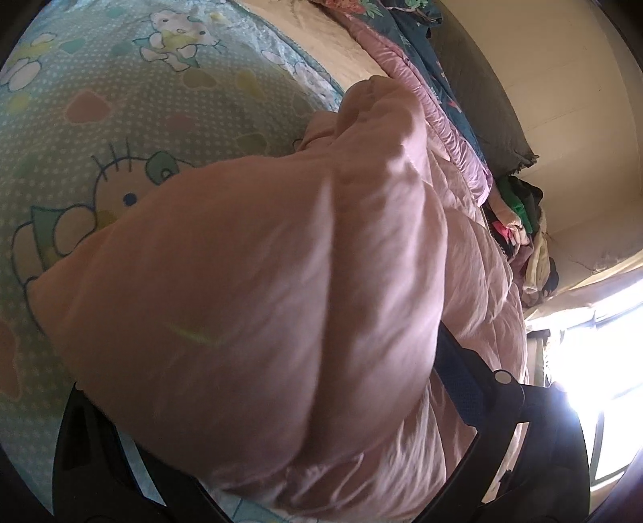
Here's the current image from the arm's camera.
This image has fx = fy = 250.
- For this image, is the camera closer to the spot at pixel (210, 112) or not, when compared with the spot at pixel (327, 42)? Answer yes or no.
- yes
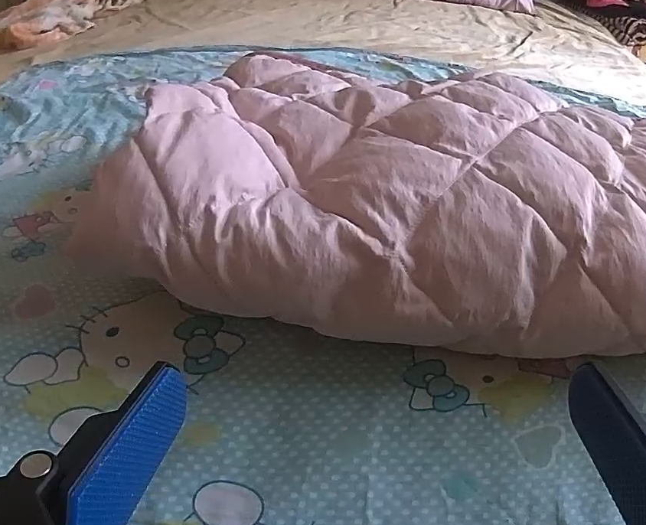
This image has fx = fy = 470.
- For this image, is the camera closer to the spot at pixel (561, 207) or not, when compared with the spot at pixel (481, 379)? Answer yes or no.
- yes
